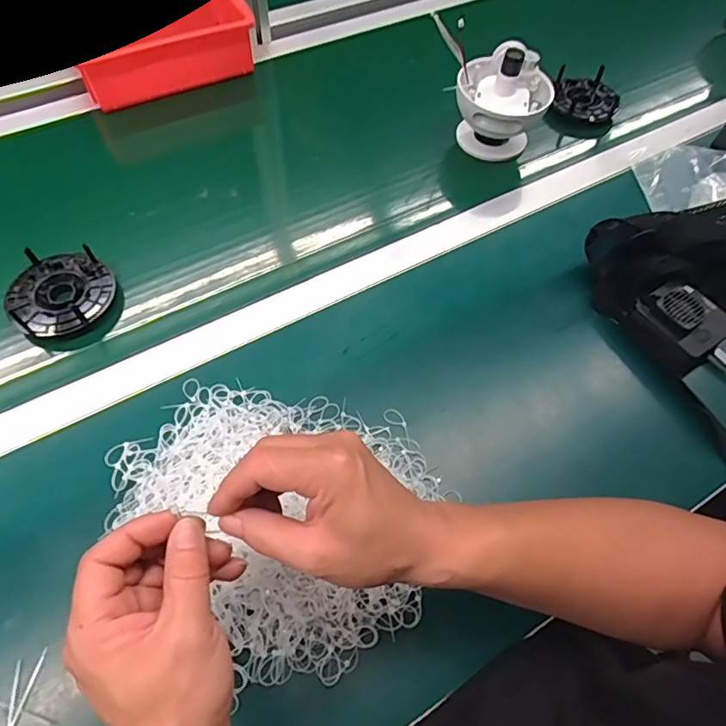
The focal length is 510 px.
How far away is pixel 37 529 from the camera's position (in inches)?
16.54

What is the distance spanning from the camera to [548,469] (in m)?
0.46

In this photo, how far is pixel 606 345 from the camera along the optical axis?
529 mm

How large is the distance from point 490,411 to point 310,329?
19.4 centimetres

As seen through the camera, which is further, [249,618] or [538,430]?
[538,430]

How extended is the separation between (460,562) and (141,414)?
0.32 meters

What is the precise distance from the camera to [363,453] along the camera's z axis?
0.29 meters

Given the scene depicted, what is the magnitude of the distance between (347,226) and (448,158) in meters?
0.22

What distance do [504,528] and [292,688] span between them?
20.2cm

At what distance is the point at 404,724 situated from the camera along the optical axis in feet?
1.20

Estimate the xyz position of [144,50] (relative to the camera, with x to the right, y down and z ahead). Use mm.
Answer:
(-273, -392, 640)

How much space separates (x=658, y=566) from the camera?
30.9 centimetres

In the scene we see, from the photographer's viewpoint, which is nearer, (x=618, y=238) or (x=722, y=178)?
(x=618, y=238)

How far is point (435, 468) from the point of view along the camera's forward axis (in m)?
0.45

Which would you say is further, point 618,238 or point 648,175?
point 648,175

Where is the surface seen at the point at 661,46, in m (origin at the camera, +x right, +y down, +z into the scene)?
(0.496, -0.526, 0.848)

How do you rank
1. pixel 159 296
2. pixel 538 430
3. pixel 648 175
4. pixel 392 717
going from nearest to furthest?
1. pixel 392 717
2. pixel 538 430
3. pixel 159 296
4. pixel 648 175

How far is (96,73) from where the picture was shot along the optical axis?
0.64 metres

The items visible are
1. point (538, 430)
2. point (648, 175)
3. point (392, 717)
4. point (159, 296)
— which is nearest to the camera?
point (392, 717)

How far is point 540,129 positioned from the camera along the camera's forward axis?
27.64 inches

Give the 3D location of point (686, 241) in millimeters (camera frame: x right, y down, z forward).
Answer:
(353, -133, 556)

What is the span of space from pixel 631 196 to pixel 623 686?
54.5 cm

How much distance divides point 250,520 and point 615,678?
9.04 inches
